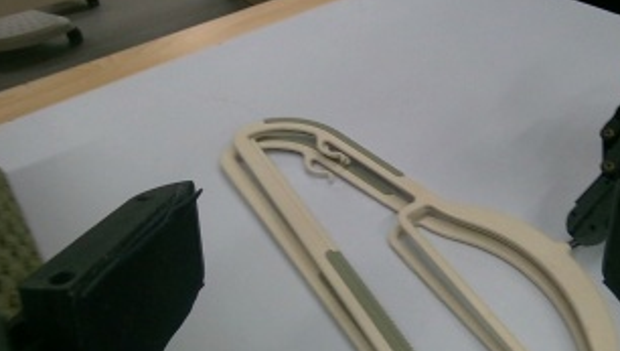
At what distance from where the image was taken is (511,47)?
0.444 meters

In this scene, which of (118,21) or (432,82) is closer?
(432,82)

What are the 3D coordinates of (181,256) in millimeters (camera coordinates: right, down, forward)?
(-24, 15, 86)

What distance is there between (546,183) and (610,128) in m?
0.064

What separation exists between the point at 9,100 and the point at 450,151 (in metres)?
0.420

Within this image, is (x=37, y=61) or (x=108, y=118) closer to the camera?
(x=108, y=118)

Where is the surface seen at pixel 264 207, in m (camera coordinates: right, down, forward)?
(-0.030, 0.022, 0.308)

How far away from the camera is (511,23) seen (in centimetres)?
48.3

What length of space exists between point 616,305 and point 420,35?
33.5 cm

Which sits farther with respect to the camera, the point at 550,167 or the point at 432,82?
the point at 432,82

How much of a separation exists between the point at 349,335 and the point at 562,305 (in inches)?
4.85

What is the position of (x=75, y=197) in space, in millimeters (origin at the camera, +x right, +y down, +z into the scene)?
(-164, 16, 329)

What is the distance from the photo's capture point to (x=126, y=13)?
195.6cm

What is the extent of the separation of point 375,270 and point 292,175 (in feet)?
0.333

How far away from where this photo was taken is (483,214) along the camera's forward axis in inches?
11.19

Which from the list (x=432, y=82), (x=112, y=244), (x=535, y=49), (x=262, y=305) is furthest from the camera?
(x=535, y=49)

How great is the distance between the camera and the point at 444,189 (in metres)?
0.310

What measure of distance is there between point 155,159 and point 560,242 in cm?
29.7

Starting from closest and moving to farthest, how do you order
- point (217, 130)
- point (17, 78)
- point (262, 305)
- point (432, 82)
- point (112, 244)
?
point (112, 244)
point (262, 305)
point (217, 130)
point (432, 82)
point (17, 78)

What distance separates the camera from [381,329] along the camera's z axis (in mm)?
238

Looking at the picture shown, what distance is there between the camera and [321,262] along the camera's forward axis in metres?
0.270

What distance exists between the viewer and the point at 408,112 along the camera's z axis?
375mm

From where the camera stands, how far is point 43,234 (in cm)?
30.7
